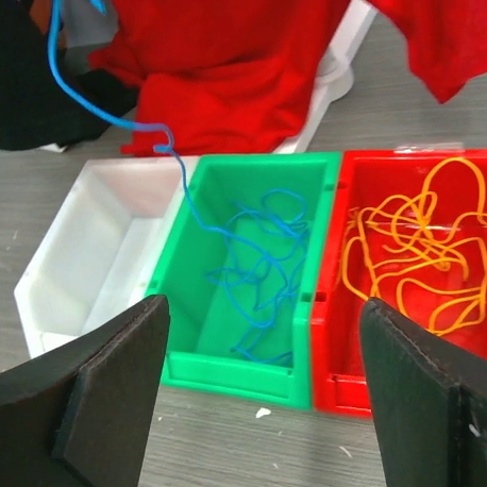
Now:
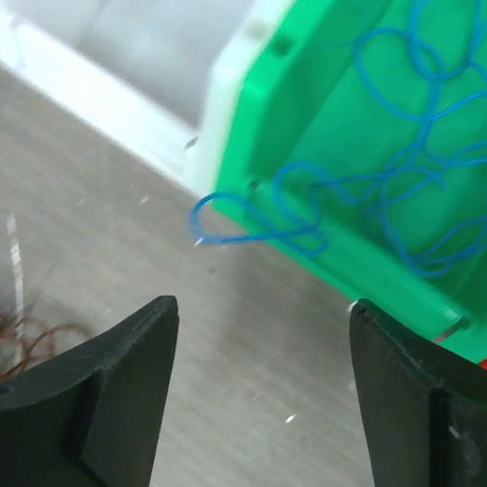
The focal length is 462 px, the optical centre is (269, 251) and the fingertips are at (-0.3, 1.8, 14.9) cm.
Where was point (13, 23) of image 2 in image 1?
[41, 334]
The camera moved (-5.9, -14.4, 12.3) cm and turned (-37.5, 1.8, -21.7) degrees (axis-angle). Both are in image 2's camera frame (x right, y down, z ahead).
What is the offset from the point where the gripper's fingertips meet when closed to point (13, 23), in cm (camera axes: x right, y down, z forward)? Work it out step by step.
Same point in image 1: (41, 334)
Lens distortion: small
Corrected for the turn = (41, 334) rotated by (37.5, -1.8, 21.7) degrees = (27, -102)
Parallax in y = -102 - 23 = -125 px
Pixels from centre = -102 - 251 = -353 px
Depth = (focal length · move down - pixels from centre · move ahead) / parallax = (462 · (-14.4) - (-353) · 12.3) / (-125) = (-6652.8 - (-4341.9)) / (-125) = -2310.9 / (-125) = 18.5 cm
Right of the camera ≈ -10.4 cm
Down from the camera ≈ -9.3 cm
Offset = (right, down, depth) - fingertips = (-10.4, -9.3, 18.5) - (-0.3, 1.8, 14.9) = (-10.1, -11.1, 3.6) cm
If I closed now, would that point be between the fingertips? no
